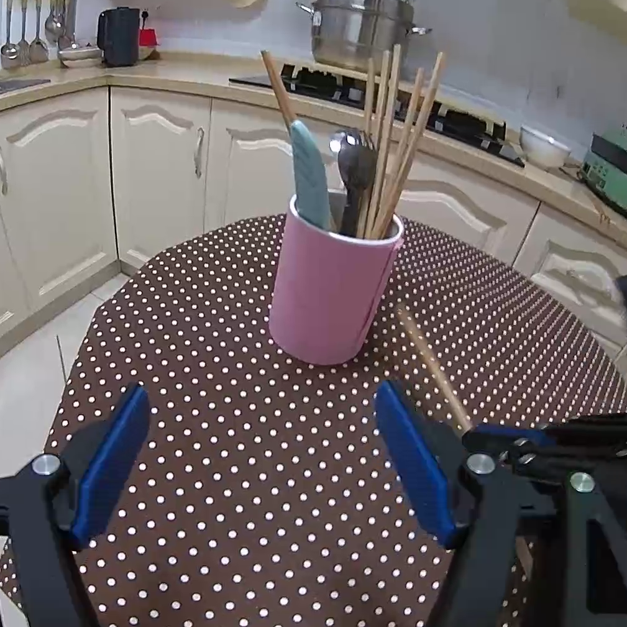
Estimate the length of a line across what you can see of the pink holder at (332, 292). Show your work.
True size ≈ 7.6 cm
Edges: (276, 274), (382, 295)
Apparent size = sqrt((382 - 276)^2 + (295 - 274)^2) = 108 px
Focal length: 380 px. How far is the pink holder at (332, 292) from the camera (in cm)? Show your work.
Depth = focal length * true size / apparent size = 380 * 7.6 / 108 = 26.7 cm
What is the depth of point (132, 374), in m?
0.258
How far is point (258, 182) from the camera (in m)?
0.948
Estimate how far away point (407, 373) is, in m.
0.288
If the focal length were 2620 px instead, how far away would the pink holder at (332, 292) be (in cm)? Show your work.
Depth = focal length * true size / apparent size = 2620 * 7.6 / 108 = 184.4 cm
